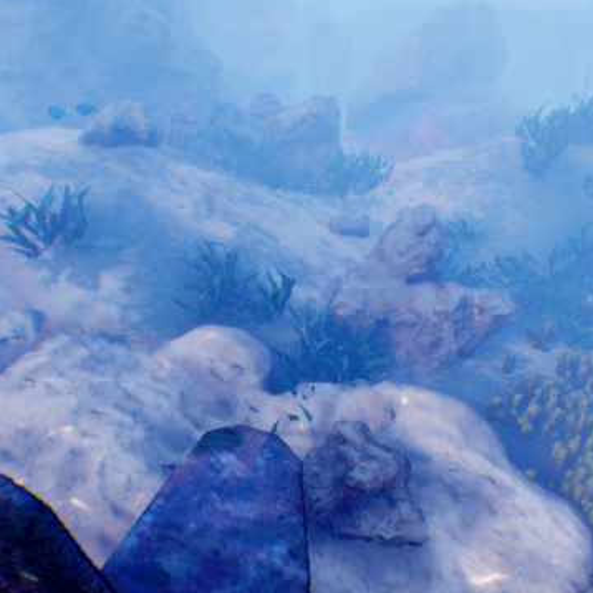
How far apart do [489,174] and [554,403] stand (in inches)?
378

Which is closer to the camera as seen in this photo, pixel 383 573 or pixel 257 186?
pixel 383 573

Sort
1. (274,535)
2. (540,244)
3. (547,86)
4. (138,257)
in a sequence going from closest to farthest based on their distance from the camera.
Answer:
(274,535), (138,257), (540,244), (547,86)

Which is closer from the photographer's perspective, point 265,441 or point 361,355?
point 265,441

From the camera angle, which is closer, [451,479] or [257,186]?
[451,479]

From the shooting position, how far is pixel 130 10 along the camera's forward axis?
19029 millimetres

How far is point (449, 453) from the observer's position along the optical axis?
6529mm

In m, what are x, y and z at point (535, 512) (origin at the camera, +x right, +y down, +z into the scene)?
(2.75, 2.48, 5.64)

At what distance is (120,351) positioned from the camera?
858 centimetres

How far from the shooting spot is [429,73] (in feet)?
83.4

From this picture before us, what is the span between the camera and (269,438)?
194 inches

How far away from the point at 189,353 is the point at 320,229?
22.5 ft

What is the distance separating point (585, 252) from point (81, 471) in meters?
11.9

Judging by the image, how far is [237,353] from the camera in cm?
836

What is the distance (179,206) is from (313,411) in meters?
6.29

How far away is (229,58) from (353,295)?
25959 millimetres

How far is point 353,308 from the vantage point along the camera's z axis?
9840 millimetres

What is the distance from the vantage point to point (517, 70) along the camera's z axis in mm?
39061

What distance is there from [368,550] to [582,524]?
8.78ft

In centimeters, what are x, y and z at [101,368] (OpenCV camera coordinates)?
(-287, 112, 789)

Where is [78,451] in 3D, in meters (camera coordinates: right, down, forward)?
(-2.57, 1.86, 6.15)

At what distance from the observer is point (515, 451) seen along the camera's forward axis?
25.1ft

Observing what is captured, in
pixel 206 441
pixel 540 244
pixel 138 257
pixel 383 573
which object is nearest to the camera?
pixel 206 441
